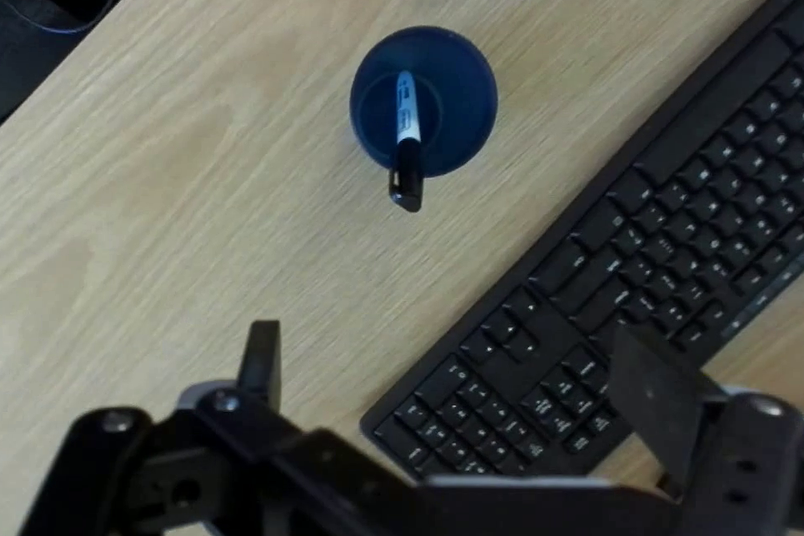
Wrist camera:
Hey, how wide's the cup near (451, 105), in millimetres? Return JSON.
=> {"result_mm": 75}
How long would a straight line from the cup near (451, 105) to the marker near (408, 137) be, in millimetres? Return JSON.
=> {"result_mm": 30}
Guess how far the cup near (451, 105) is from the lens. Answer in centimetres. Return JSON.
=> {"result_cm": 31.1}
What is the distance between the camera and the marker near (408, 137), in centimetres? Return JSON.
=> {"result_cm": 30.4}
